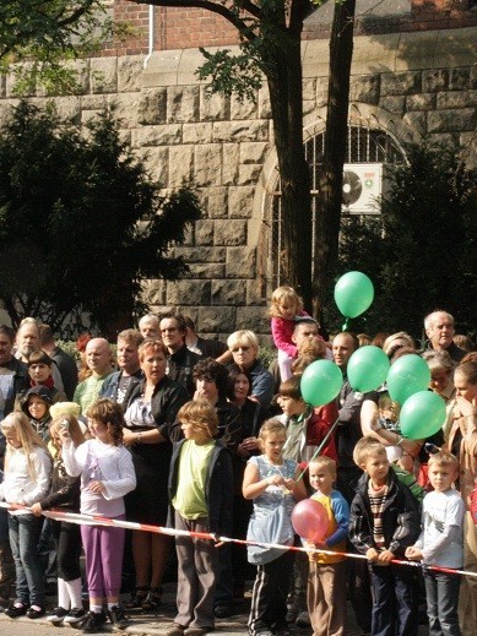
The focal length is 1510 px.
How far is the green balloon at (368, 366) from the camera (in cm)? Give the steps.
Edges: (367, 345), (367, 392)
Actual span ≈ 31.1 cm
Span in the image = 392 - 345 = 47 px
Depth = focal length · actual span / span in the image = 1510 · 31.1 / 47 = 999.2 cm
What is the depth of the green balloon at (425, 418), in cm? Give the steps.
Edges: (422, 390), (422, 440)
Actual span ≈ 30.5 cm
Span in the image = 440 - 390 = 50 px
Depth = focal length · actual span / span in the image = 1510 · 30.5 / 50 = 921.1 cm
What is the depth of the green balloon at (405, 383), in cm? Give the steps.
Edges: (387, 389), (428, 365)
Actual span ≈ 30.5 cm
Span in the image = √((428 - 387)² + (389 - 365)²) = 48 px
Depth = focal length · actual span / span in the image = 1510 · 30.5 / 48 = 959.5 cm
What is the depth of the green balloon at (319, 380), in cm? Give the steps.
Edges: (322, 359), (322, 406)
Actual span ≈ 30.9 cm
Span in the image = 406 - 359 = 47 px
Depth = focal length · actual span / span in the image = 1510 · 30.9 / 47 = 992.7 cm
